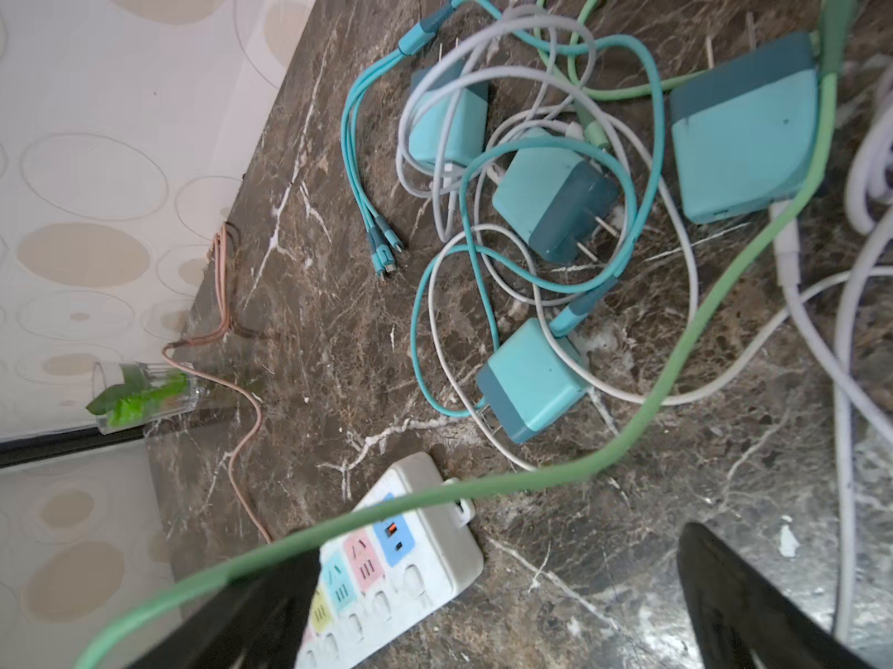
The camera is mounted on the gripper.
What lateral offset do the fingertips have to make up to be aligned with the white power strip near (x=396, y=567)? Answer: left by 6.4 cm
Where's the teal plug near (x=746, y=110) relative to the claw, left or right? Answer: right
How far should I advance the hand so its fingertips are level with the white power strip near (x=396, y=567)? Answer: about 8.4 cm
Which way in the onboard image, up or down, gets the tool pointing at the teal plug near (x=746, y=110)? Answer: up
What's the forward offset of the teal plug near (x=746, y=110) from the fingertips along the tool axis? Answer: about 7.7 cm
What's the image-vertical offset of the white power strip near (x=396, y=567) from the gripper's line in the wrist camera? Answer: down by 13.9 cm
